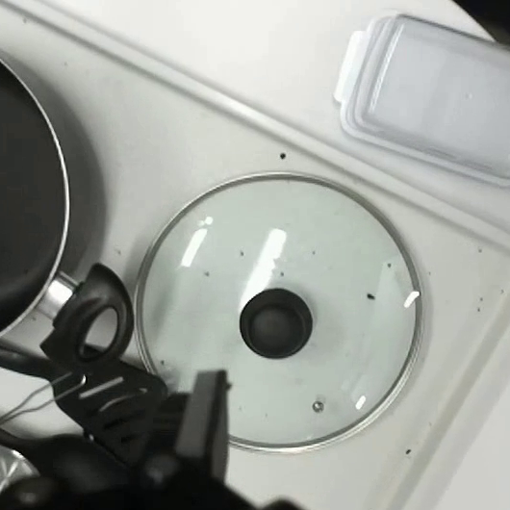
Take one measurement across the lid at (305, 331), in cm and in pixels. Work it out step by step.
True span ≈ 24.3 cm
Opposite edges: (184, 210), (381, 407)
Span in pixels = √((381 − 184)² + (407 − 210)²) = 279 px
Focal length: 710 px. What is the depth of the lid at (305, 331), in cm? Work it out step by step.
Depth = focal length × true span ÷ span in pixels = 710 × 24.3 ÷ 279 = 61.8 cm
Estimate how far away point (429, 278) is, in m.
0.600
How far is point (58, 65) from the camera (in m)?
0.582
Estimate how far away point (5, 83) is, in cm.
58.3
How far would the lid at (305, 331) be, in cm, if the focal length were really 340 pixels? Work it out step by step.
Depth = focal length × true span ÷ span in pixels = 340 × 24.3 ÷ 279 = 29.6 cm
